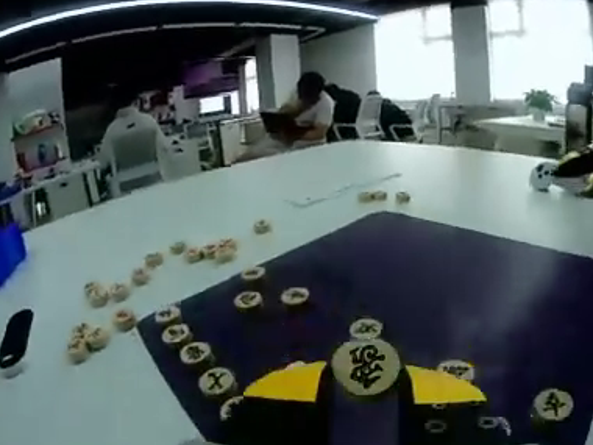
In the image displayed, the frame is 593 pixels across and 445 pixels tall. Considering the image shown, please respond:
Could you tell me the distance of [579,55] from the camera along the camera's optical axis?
2.729 metres

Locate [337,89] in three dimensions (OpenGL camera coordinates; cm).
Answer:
(46.5, 162.2, -378.0)

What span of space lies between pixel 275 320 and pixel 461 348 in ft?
0.525

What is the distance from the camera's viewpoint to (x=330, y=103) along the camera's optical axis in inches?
100.18

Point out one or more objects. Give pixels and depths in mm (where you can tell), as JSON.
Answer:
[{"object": "purple chessboard", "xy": [487, 286], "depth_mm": 278}, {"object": "white worktop", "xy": [67, 403]}]

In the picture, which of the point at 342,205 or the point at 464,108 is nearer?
the point at 342,205

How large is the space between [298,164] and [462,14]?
191.33 inches

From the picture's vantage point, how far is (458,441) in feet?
0.185

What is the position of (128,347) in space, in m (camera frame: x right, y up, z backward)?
(-0.164, -0.115, -0.268)

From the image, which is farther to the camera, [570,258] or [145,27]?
[145,27]

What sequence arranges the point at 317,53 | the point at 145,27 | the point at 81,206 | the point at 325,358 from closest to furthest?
the point at 325,358, the point at 81,206, the point at 145,27, the point at 317,53

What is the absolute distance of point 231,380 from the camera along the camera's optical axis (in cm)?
21.0

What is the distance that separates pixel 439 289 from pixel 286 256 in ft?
0.627

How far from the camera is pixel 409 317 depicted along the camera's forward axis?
260 millimetres

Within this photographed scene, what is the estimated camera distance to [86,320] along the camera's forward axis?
1.026 ft

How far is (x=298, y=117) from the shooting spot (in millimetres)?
2475

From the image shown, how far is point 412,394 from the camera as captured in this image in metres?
0.085

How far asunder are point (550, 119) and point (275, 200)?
10.043 ft
